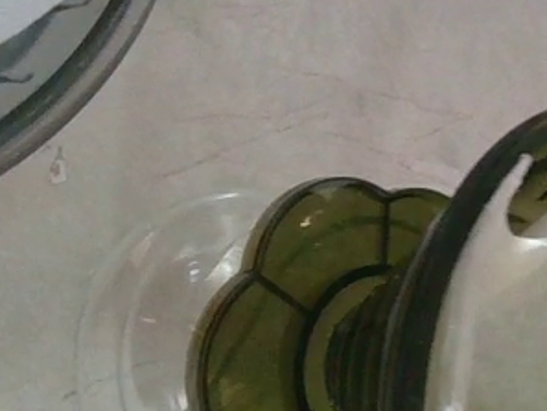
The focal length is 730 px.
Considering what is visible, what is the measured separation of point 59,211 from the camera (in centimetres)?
24.6

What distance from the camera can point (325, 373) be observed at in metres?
0.17

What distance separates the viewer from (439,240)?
10.2 cm

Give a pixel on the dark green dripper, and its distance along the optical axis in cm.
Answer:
[282, 356], 16.6 cm

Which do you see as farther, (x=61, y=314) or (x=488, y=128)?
(x=488, y=128)

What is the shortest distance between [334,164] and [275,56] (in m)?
0.05

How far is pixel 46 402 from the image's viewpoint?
0.24 meters

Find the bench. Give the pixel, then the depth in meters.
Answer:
[444, 15], 0.337 meters

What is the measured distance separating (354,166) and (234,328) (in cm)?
15.5

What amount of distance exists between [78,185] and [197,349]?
0.11 meters

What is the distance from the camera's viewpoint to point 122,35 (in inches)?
3.47

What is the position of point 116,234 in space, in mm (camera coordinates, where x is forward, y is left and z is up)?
(254, 52, -10)

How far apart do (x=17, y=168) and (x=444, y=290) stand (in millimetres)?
178

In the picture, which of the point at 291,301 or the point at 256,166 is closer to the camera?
the point at 291,301

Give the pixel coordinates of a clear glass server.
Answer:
(122,328)

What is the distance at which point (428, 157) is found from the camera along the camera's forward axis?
12.79 inches

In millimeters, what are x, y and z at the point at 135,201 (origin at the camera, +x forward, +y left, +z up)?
(258, 46, 1)

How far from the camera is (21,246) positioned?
239mm

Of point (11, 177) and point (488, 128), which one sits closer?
point (11, 177)

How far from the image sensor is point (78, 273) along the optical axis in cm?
24.7
